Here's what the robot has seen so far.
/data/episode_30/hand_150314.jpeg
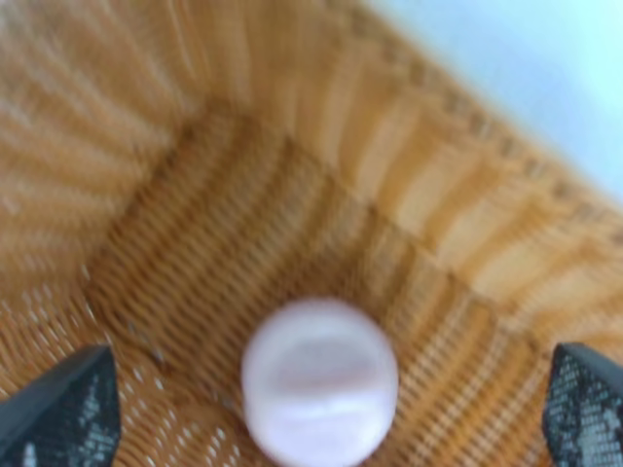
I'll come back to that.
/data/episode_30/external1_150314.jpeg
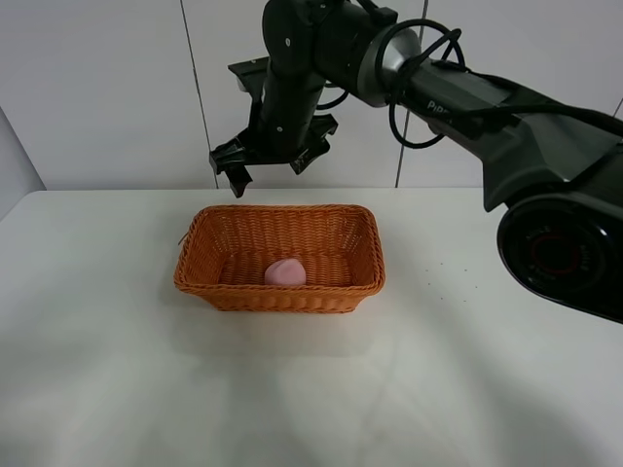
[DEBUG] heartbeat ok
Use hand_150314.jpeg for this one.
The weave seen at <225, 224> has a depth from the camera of 0.27 metres.
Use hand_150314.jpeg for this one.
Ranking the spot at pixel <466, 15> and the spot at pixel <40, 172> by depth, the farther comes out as the spot at pixel <466, 15>.
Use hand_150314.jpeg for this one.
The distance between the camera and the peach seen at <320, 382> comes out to 0.24 metres.
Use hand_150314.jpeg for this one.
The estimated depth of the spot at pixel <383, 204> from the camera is 0.26 metres.
